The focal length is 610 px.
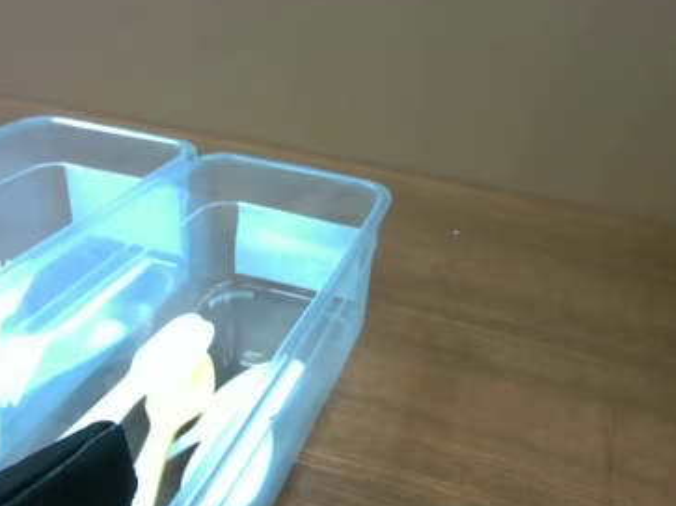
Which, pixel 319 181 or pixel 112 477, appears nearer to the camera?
pixel 112 477

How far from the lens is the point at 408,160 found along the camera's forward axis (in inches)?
24.89

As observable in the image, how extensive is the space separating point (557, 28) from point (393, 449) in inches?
15.52

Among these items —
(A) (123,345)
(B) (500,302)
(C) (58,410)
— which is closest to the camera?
(C) (58,410)

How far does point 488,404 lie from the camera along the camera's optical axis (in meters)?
0.359

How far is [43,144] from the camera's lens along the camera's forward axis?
453 millimetres

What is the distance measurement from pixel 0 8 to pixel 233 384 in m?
0.587

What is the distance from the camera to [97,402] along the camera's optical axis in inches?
13.76

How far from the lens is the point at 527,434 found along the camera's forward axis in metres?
0.339

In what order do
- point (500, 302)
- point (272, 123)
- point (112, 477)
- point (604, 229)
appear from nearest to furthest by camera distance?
point (112, 477), point (500, 302), point (604, 229), point (272, 123)

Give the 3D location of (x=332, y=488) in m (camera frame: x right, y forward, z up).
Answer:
(-0.001, 0.309, -0.118)

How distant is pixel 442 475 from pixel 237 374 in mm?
135

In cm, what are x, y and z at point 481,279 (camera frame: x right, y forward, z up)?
(11.6, 47.3, -2.2)

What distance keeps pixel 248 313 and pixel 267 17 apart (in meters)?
0.329

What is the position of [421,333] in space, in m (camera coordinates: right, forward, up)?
(0.059, 0.414, -0.056)

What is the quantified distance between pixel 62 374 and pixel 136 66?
42.7 centimetres

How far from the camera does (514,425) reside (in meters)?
0.345

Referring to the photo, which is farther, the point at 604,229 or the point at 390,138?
the point at 390,138

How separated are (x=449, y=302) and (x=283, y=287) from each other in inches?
4.79

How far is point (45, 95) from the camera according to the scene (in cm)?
75.4

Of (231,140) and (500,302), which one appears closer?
(500,302)

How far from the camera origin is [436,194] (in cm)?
60.3

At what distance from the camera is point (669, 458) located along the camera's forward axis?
323 millimetres
